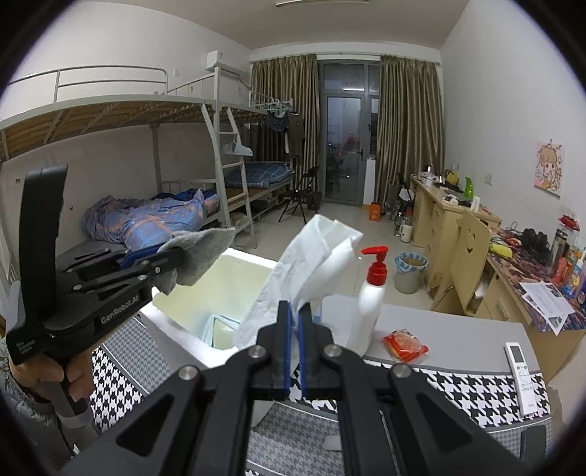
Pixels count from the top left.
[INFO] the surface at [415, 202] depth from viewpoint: 2.46 m
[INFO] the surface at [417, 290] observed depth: 1.66 m
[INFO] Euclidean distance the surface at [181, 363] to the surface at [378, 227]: 3.03 m
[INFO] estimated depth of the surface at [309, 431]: 0.23 m
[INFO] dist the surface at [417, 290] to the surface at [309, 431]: 1.76 m
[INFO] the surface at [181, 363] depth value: 0.21 m
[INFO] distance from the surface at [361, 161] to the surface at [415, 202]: 1.37 m
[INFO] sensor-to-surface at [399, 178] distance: 2.71 m
